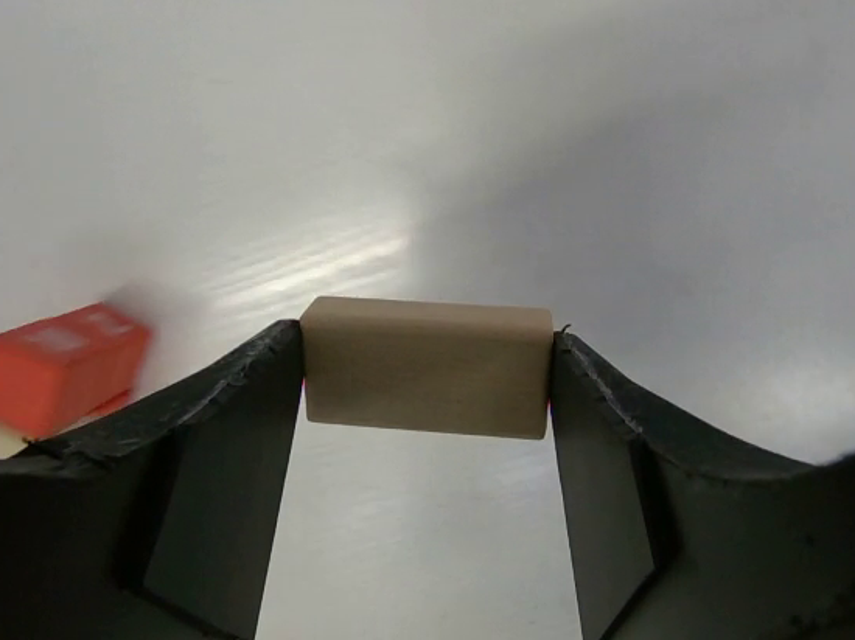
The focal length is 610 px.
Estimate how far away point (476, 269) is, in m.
0.25
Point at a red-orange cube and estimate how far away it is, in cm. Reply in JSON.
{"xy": [55, 368], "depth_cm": 21.4}
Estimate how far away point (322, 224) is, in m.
0.25
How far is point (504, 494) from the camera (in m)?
0.26
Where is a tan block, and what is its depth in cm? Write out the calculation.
Position in the image: (390, 364)
Edge pixels: (421, 429), (428, 303)
Apparent span = sqrt((428 - 421)^2 + (429 - 303)^2) = 126 px
Physical span ≈ 3.1 cm
Depth = focal length * physical span / apparent span = 610 * 3.1 / 126 = 15.0 cm
